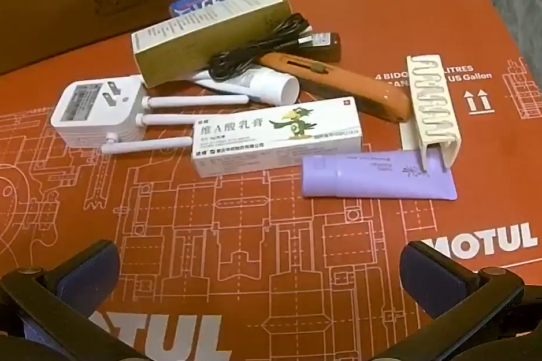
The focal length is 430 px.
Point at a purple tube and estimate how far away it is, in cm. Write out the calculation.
Position in the image: (397, 172)
Edges: (379, 152), (379, 198)
Size in pixels = 198 − 152 = 46 px
True size ≈ 3.2 cm
Depth = focal length × true size / size in pixels = 430 × 3.2 / 46 = 29.9 cm
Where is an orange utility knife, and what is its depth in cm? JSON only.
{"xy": [381, 99], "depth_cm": 31.4}
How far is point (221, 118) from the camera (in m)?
0.335
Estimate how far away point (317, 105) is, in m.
0.324
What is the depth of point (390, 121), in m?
0.328
